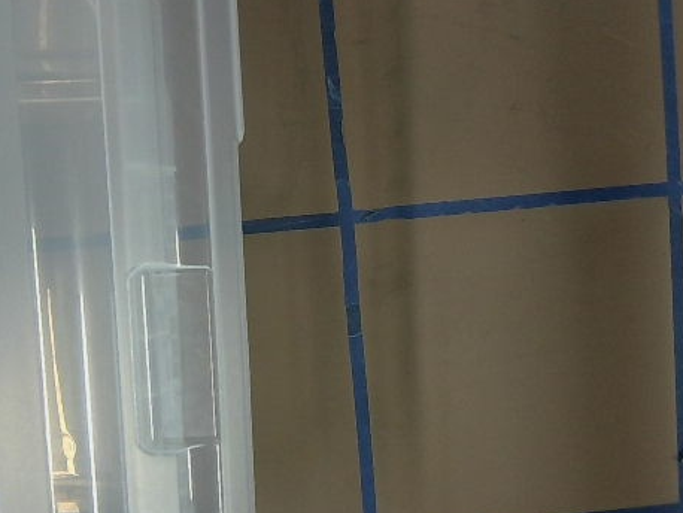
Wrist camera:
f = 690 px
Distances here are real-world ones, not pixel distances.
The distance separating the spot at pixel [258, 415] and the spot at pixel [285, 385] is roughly 1.2 inches.
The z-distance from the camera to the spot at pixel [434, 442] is 19.8 inches.
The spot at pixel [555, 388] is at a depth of 19.9 inches.
